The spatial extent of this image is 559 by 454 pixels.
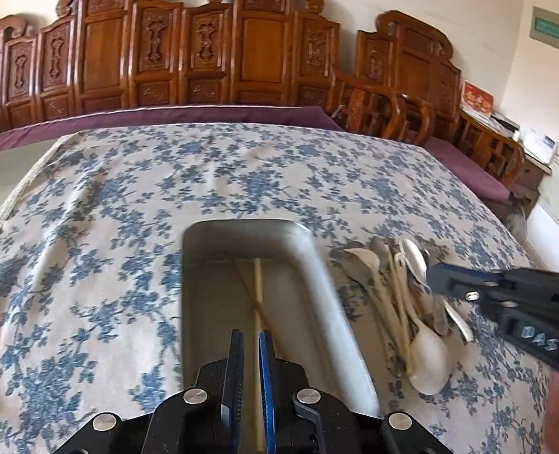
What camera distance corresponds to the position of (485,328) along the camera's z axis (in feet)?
0.96

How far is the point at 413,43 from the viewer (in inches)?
48.39

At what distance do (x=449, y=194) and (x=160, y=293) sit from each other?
1.998 feet

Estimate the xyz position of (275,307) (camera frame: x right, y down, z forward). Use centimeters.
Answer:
(-0.3, 7.5, 27.0)

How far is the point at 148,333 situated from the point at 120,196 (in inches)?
9.24

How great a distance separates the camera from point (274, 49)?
3.775 feet

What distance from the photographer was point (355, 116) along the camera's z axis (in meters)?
1.06

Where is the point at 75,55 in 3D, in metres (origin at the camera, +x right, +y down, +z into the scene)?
(-0.876, -0.825, 0.919)

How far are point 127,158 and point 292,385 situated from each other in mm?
507

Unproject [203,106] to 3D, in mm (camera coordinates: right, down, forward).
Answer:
(-301, -508, 1125)

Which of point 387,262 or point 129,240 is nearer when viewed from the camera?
point 129,240

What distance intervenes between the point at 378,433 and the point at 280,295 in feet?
0.73

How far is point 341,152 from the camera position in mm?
614

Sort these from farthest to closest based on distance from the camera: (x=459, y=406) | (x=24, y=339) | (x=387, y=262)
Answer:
(x=387, y=262)
(x=459, y=406)
(x=24, y=339)

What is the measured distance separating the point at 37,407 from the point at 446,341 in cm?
40.4

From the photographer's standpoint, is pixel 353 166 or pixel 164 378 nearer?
pixel 164 378

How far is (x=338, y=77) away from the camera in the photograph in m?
1.20

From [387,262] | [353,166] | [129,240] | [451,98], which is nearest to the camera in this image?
[129,240]

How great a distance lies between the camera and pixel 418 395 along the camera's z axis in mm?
215

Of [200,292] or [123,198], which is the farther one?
[123,198]

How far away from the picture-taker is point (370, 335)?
0.866ft

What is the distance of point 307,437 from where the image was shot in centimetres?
6.1

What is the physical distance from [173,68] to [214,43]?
20.9 centimetres
